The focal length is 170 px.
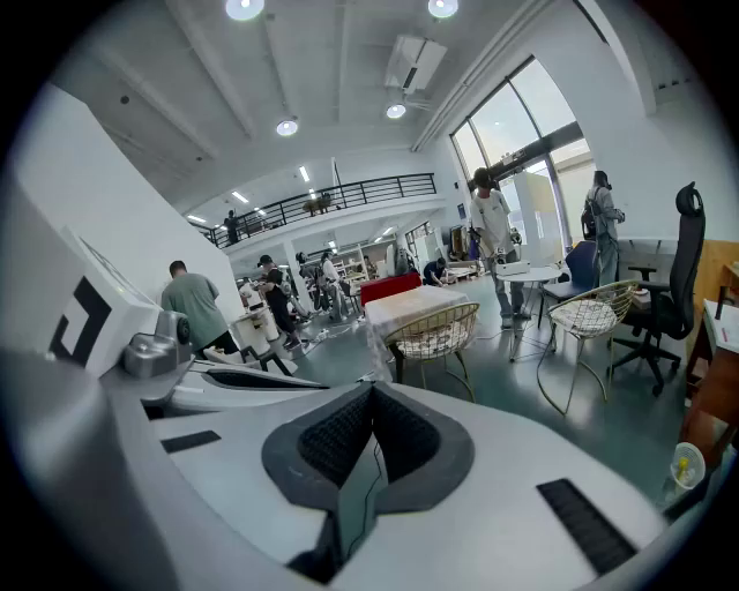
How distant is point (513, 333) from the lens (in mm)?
1505

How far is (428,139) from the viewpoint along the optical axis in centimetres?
426.1

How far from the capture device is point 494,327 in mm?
1729

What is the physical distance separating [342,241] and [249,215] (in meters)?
3.09

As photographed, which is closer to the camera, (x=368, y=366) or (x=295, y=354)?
(x=368, y=366)

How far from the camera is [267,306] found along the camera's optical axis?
9.596ft

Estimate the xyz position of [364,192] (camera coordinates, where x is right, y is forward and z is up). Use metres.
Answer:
(-0.262, 4.911, 3.191)

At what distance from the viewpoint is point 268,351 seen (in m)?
2.85

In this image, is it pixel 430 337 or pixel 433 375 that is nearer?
pixel 430 337

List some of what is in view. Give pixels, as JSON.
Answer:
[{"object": "chair", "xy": [434, 328]}]

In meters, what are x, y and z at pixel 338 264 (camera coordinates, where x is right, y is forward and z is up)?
(-1.126, 5.672, 1.017)

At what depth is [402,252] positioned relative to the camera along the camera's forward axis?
2.15m

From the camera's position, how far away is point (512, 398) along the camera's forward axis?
2.758 feet

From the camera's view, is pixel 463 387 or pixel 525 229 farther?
pixel 525 229

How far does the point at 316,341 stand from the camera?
2.89 m

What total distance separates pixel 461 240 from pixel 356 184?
3.62 m

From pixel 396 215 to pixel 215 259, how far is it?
4.89 meters

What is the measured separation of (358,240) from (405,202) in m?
1.95
